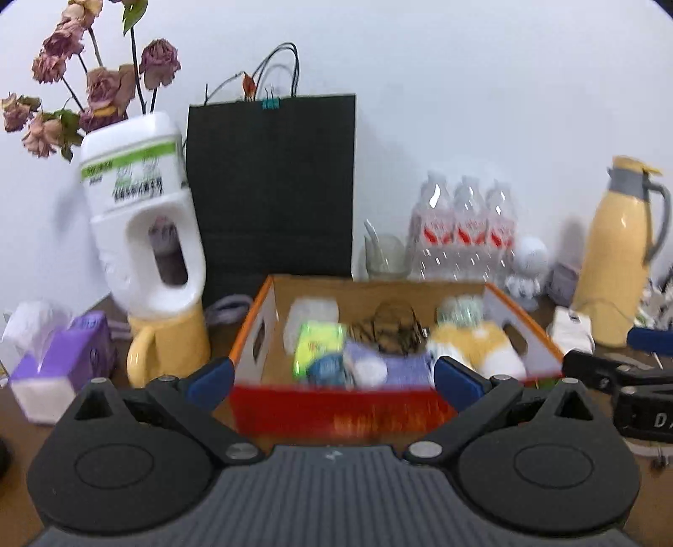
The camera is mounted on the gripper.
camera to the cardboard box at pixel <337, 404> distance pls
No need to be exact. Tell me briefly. Its depth is about 9 inches.
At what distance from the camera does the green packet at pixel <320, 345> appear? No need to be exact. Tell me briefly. Roughly 13 inches.
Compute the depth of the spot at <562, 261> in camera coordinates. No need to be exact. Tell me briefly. About 22 inches.
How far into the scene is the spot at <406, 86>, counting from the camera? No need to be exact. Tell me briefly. Approximately 18 inches.
